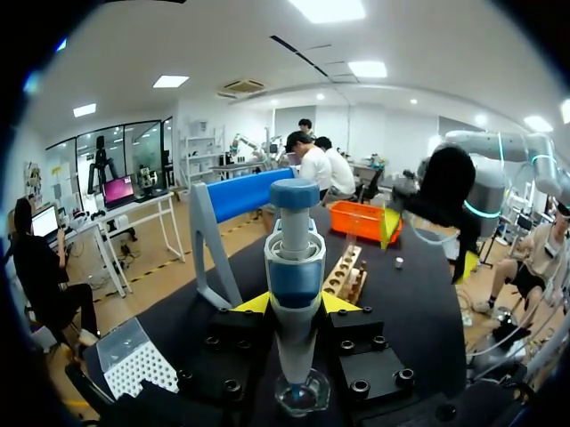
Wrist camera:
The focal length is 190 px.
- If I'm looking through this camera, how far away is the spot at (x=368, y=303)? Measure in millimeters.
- I'd estimate 392 mm.
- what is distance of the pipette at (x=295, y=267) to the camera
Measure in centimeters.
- Maybe 7.9 cm.
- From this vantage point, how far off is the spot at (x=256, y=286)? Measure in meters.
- 0.449 m, roughly.
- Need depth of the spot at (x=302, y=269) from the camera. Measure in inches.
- Roughly 3.1 in from the viewpoint.
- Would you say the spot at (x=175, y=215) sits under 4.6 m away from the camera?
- Yes.
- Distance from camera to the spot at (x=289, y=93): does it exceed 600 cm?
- No.
